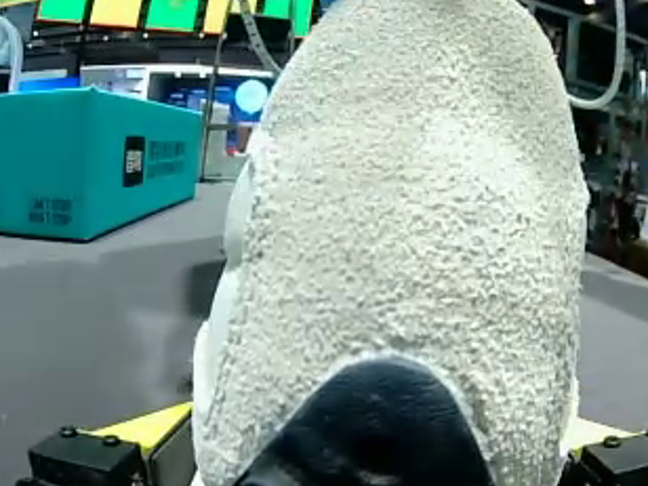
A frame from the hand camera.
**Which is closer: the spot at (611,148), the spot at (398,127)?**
The spot at (398,127), it seems.

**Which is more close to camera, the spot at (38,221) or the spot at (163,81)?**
That would be the spot at (38,221).

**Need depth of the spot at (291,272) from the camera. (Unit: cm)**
It's roughly 6.0 cm from the lens.

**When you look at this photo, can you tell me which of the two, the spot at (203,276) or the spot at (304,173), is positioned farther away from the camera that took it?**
The spot at (203,276).

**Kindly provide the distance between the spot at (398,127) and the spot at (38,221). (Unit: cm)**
approx 42.0 cm

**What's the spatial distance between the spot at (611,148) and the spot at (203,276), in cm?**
I'd say 291.4 cm.

